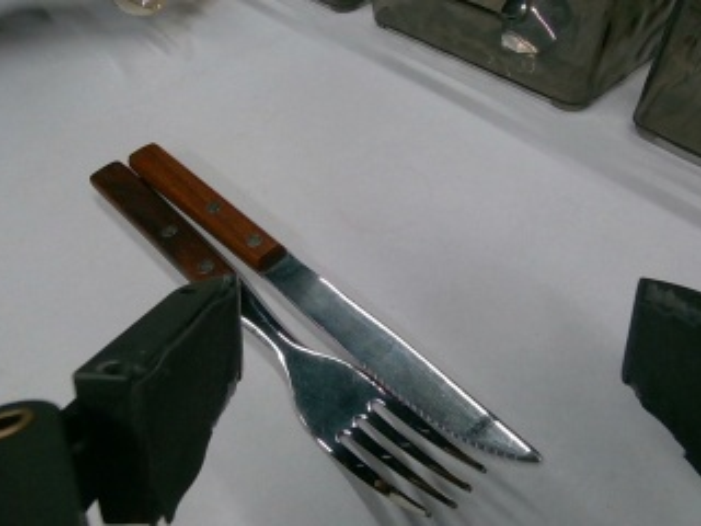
> closer one? the point at (493, 492) / the point at (377, 71)
the point at (493, 492)
> farther from camera: the point at (134, 472) than the point at (66, 364)? (Y/N)
N
> From the camera, how far is the point at (327, 286) in centimetres?
~16.9 centimetres
> Determine whether the point at (167, 481) is positioned at a distance of less than 10 centimetres from the camera. (Y/N)
Y
